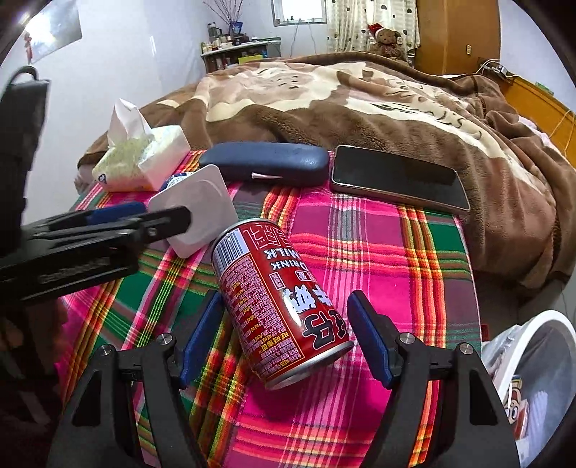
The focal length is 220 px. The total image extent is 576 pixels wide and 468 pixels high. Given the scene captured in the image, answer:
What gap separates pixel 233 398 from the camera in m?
0.106

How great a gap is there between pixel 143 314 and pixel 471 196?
0.541 meters

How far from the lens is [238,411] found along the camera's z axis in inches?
3.94

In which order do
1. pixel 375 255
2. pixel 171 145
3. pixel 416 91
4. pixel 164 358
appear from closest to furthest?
pixel 164 358
pixel 375 255
pixel 171 145
pixel 416 91

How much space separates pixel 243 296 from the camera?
0.101 m

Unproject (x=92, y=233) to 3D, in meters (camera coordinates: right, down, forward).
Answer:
(-0.084, -0.002, 0.072)

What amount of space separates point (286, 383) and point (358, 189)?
0.175 m

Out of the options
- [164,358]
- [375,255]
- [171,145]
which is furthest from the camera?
[171,145]

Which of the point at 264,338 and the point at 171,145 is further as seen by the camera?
the point at 171,145

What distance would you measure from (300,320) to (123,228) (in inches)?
3.74

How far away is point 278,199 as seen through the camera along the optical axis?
0.682ft

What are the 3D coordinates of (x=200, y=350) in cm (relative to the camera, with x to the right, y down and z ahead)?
(-3.3, 4.5, 7.8)

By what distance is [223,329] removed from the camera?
13.6 cm

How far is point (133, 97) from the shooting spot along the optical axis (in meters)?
1.087

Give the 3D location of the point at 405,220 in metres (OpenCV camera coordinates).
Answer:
(0.110, -0.017, 0.177)

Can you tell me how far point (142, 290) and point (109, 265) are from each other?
103 mm

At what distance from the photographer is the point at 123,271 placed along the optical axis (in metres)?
0.079

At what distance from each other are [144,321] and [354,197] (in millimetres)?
216

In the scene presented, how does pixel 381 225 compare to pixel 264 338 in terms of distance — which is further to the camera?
pixel 381 225

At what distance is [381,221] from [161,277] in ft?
0.638

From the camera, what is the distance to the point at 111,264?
74 mm

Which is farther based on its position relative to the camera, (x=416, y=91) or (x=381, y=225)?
(x=416, y=91)

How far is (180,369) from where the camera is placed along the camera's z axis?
0.201 ft
